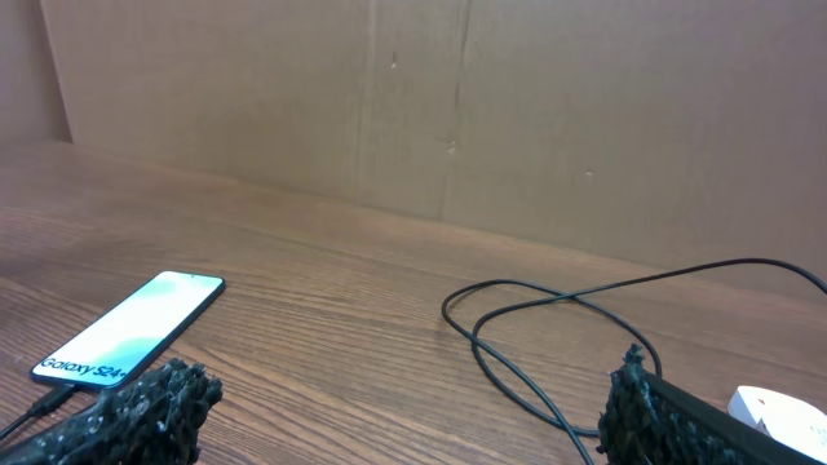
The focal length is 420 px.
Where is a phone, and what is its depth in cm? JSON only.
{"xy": [98, 361], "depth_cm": 33.0}
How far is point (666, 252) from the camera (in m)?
0.571
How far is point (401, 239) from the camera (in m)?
0.595
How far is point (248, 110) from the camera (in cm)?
71.1
